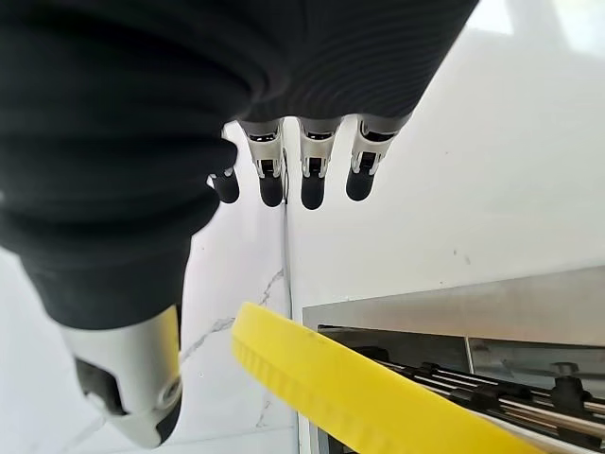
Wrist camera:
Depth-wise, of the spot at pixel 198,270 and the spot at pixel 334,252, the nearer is the spot at pixel 334,252.
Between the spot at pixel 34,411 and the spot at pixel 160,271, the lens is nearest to the spot at pixel 160,271.
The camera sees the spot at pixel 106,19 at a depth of 41 mm.
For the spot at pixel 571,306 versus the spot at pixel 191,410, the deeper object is the spot at pixel 191,410.
